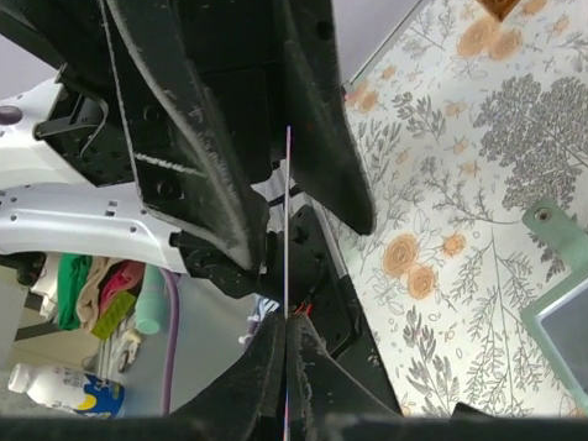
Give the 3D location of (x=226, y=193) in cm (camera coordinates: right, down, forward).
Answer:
(-2.1, -0.8, 16.9)

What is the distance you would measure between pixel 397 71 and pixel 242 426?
0.566 metres

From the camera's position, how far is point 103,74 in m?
0.300

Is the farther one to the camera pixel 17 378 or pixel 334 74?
pixel 17 378

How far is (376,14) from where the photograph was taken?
27.52 inches

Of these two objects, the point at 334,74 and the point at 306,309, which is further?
the point at 306,309

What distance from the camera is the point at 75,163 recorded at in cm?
35.6

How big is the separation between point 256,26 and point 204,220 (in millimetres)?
82

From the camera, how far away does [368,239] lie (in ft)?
1.664

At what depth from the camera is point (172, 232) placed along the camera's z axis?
1.501ft

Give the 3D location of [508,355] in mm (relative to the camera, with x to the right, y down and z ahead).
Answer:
(139, 87, 341)

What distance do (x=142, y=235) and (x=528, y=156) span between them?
1.028 feet

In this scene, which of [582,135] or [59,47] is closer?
[59,47]

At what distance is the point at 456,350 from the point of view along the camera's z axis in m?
0.373

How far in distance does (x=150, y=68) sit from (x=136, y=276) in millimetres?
784

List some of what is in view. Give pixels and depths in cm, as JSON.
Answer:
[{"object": "bottle", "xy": [52, 389], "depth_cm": 75.1}]

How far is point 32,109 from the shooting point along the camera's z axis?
362 millimetres

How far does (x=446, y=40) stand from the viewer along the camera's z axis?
0.544 meters
